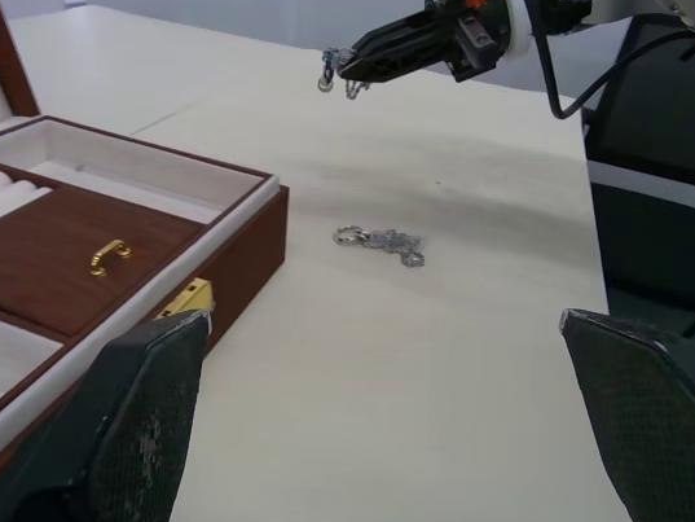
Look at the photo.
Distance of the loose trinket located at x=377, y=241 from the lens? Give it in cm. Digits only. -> 33.1
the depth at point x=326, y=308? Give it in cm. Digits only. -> 27.7
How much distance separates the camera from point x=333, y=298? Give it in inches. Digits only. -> 11.2
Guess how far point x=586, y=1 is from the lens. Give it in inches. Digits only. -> 11.5
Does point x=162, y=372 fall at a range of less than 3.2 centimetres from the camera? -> No
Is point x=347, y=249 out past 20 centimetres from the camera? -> Yes
